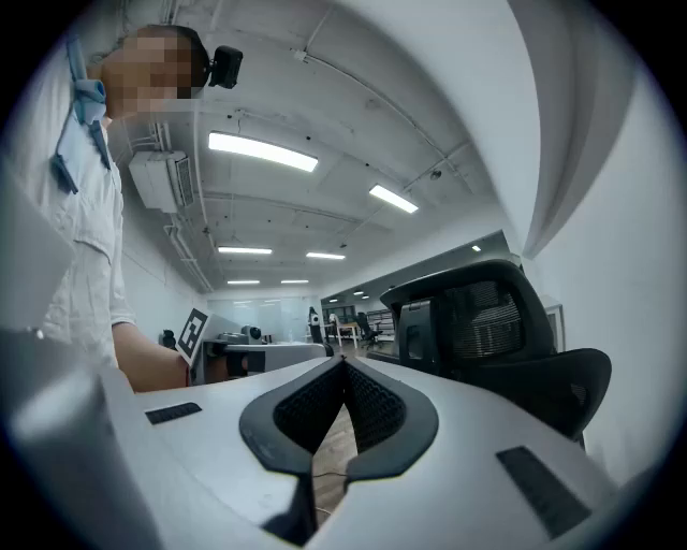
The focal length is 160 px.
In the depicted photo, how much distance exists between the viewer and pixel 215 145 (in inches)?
48.90

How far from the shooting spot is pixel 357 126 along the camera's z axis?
6.413 ft

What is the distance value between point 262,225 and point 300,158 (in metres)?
2.399

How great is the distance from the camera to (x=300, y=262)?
599.5cm

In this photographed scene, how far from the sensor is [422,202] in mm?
3676

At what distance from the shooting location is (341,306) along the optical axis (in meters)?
5.663

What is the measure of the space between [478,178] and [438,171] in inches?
43.77

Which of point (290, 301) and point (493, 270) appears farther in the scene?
point (290, 301)

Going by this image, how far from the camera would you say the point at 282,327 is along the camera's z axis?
491.9 centimetres

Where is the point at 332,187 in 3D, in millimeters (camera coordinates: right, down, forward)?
(-268, -1809, 3104)

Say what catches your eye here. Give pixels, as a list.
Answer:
- chair [500,329]

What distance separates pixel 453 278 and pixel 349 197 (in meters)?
3.686

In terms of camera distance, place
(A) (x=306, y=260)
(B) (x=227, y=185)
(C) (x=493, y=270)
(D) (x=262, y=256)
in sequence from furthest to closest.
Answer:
(A) (x=306, y=260)
(D) (x=262, y=256)
(B) (x=227, y=185)
(C) (x=493, y=270)

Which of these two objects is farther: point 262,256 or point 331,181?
point 262,256

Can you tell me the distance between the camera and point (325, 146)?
223.5 centimetres

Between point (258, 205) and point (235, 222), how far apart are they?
83.2cm

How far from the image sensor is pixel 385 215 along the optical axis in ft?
13.883

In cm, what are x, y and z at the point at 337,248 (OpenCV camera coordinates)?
(-26.3, -90.9, 554.2)
